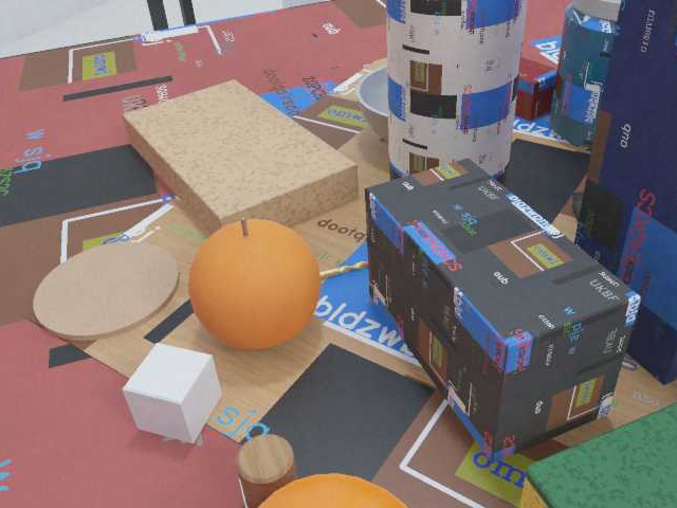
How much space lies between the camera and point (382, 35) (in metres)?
0.72

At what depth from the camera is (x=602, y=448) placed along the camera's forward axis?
0.841 feet

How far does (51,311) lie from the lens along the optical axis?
0.39 m

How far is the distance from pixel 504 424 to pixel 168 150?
32.0cm

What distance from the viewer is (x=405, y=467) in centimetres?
29.5

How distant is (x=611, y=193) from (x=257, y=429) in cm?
20.1

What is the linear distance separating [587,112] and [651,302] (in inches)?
8.23

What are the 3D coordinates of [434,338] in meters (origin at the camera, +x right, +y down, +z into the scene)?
(0.045, 0.040, 0.313)

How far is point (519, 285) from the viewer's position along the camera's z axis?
0.27 m

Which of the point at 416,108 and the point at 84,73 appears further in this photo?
the point at 84,73

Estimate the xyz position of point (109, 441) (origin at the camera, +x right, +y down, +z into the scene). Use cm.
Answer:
(-11.1, 9.1, 31.7)

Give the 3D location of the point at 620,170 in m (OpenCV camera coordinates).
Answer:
(0.128, -0.038, 0.304)

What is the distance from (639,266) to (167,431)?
234 millimetres

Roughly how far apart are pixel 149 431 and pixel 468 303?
0.542 ft

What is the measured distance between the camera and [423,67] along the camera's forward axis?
1.171 feet

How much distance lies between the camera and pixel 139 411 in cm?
30.9

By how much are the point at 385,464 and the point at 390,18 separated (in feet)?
0.76

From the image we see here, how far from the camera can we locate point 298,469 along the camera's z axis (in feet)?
0.98

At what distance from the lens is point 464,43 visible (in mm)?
343
